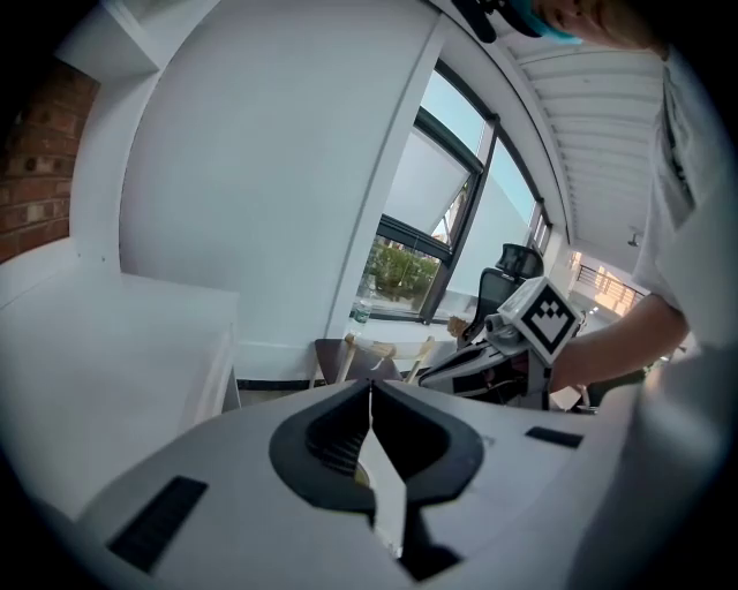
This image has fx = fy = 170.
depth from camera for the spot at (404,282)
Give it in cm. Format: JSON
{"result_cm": 142.0}
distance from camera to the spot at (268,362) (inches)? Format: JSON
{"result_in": 31.6}
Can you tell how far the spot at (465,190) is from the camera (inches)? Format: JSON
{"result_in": 50.0}
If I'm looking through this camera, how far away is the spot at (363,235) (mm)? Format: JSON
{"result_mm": 756}
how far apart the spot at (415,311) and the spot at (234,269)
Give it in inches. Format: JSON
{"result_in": 56.3}
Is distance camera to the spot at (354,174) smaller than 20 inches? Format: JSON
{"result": false}
